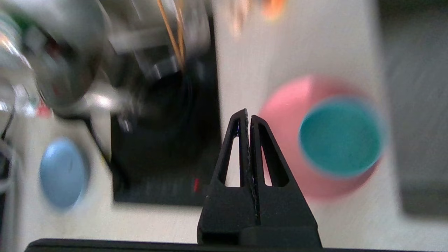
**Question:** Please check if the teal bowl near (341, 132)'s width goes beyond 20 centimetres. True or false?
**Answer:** False.

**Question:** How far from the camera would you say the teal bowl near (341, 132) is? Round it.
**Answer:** 36 centimetres.

